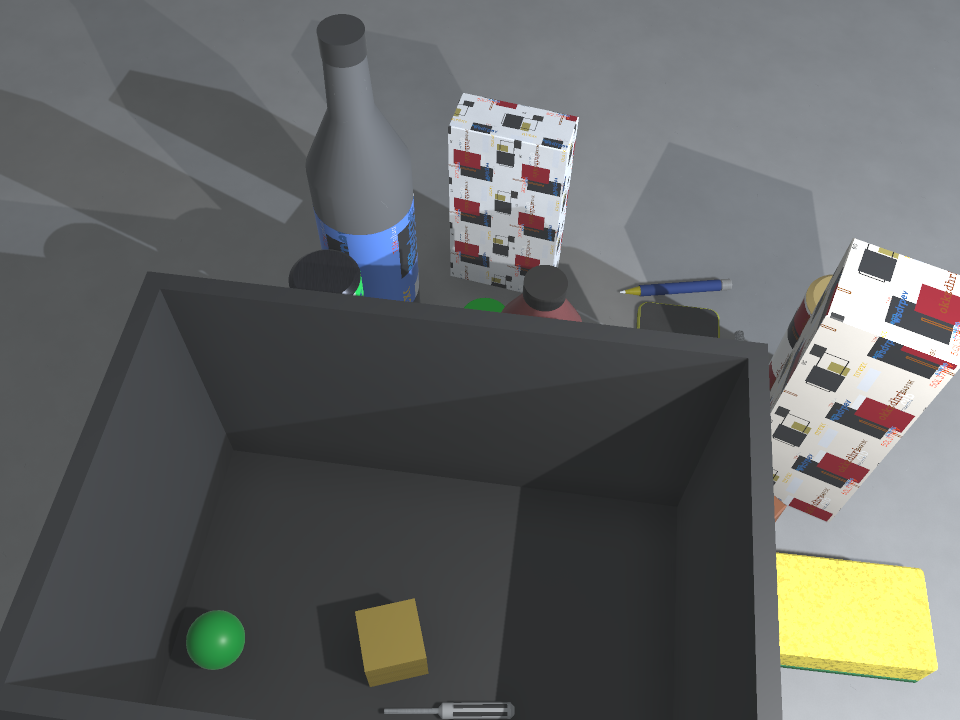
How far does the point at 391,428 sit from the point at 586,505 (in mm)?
168

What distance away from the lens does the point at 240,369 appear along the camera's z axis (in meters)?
0.643

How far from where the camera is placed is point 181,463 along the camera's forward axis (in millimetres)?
643

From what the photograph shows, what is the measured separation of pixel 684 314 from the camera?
82.7 centimetres

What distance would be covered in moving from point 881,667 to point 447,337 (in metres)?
0.379

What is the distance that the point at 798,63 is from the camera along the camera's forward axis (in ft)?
3.344

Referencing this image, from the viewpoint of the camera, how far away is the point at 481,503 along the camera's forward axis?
734 mm

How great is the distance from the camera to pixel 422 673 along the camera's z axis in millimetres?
659

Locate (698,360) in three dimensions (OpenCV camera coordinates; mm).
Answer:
(131, 0, 560)

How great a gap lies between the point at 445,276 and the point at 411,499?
0.223 metres

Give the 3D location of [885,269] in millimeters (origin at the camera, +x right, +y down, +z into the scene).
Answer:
(248, -55, 574)

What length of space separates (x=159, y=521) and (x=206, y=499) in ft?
0.288

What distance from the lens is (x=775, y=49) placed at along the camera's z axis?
1.031 m

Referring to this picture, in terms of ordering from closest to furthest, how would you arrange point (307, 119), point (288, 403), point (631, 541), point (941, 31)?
point (288, 403) < point (631, 541) < point (307, 119) < point (941, 31)

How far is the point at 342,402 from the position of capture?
26.11 inches

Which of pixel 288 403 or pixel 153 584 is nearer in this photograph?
pixel 153 584

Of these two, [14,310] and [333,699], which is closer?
[333,699]
